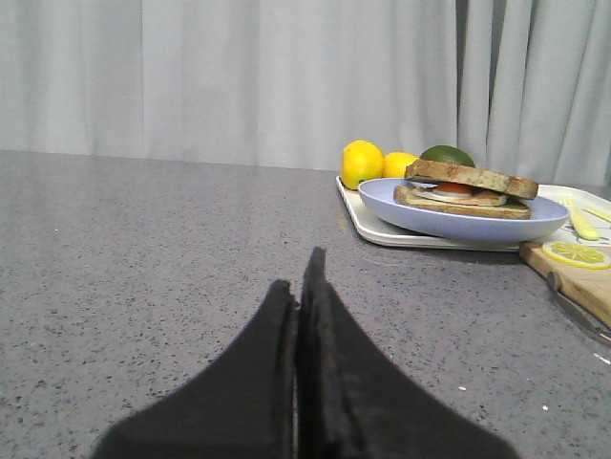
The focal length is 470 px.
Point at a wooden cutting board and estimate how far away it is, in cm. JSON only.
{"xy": [586, 287], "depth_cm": 36.9}
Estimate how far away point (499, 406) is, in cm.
25.4
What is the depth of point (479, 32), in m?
0.733
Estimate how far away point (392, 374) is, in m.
0.077
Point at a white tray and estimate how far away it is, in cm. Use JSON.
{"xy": [374, 229], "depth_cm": 50.4}
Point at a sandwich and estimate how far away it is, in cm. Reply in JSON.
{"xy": [442, 186], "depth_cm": 52.9}
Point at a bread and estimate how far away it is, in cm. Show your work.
Position in the image: (421, 171)
Opposite edges: (405, 168), (537, 188)
Span in the image = √((537 − 405)² + (188 − 168)²) = 134 px
Physical span ≈ 14.1 cm
Distance = focal length × physical span / span in the image = 470 × 14.1 / 134 = 49.5 cm
